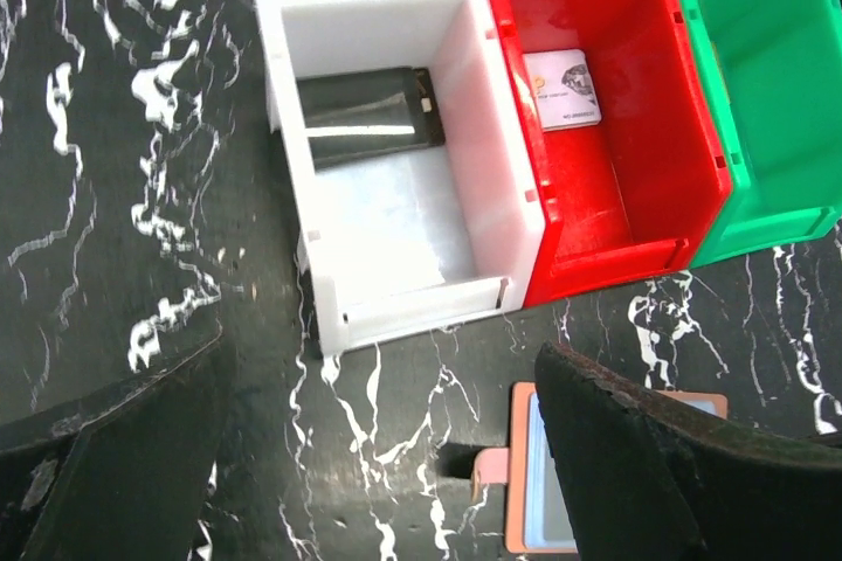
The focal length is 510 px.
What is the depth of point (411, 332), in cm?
28.4
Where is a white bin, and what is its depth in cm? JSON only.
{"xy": [421, 219], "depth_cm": 32.4}
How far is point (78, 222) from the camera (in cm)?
28.3
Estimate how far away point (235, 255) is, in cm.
29.9
